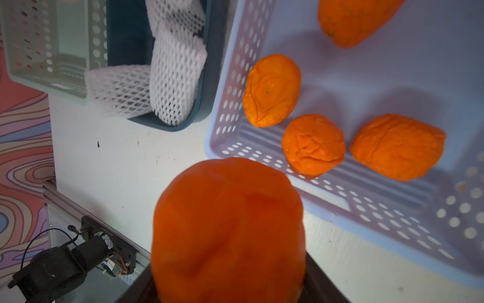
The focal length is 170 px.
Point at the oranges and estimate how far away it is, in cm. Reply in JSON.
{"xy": [312, 144], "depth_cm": 17.0}
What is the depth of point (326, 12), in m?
0.155
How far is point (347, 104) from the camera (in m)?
0.203
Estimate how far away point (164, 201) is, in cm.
6.9
